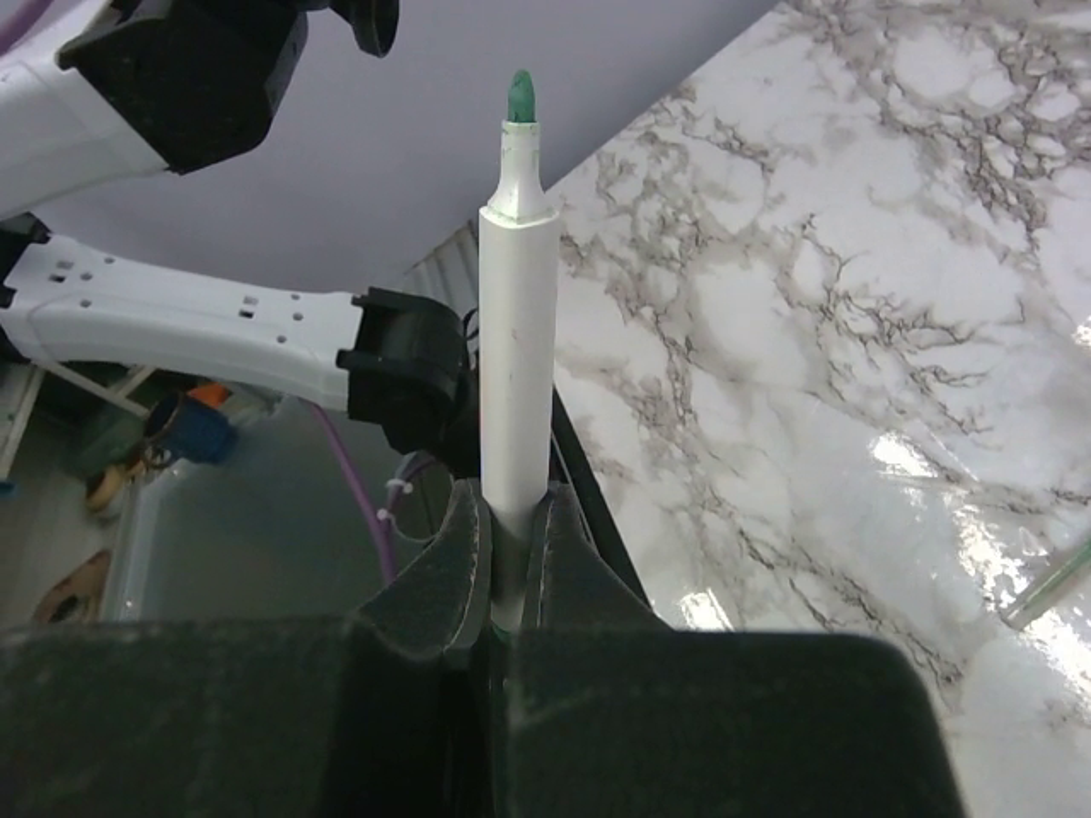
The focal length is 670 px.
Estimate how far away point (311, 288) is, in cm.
72.1
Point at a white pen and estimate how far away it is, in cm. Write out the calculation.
Pixel: (515, 307)
Edge pixels: (481, 351), (553, 351)
Size in the image = 553 - 481 = 72 px
Real size ~ 1.2 cm
Depth = focal length * real size / size in the image = 670 * 1.2 / 72 = 11.2 cm
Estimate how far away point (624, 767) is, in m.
0.031
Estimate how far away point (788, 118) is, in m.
0.522
